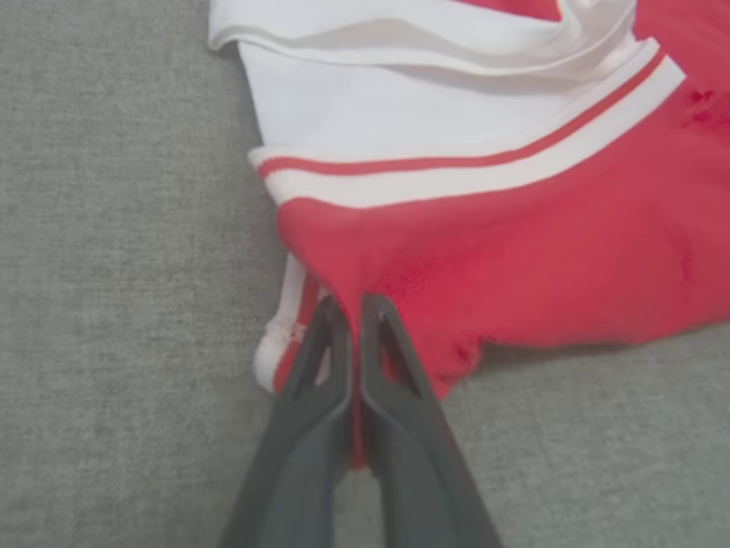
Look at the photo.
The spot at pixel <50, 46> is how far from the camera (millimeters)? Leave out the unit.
145
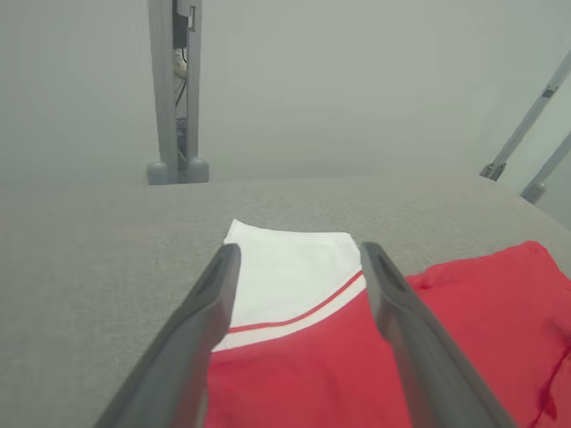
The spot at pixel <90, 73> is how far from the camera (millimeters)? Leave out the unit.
462
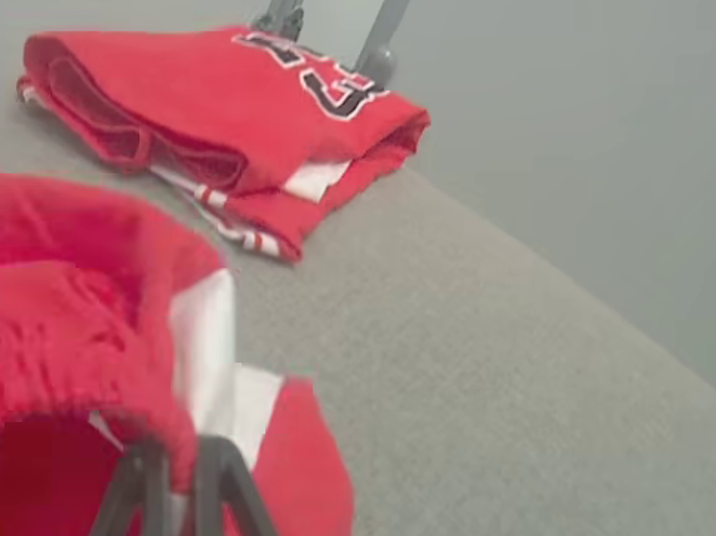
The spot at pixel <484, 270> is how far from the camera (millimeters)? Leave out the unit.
419
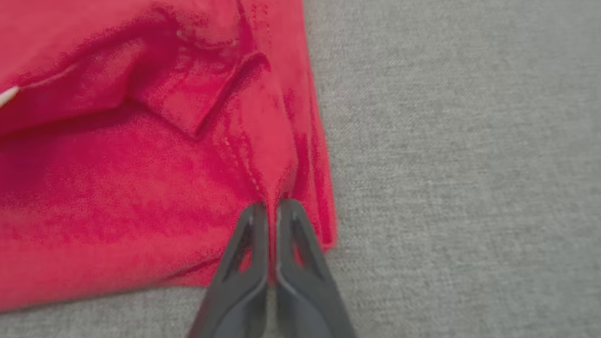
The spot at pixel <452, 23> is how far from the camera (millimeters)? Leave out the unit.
151
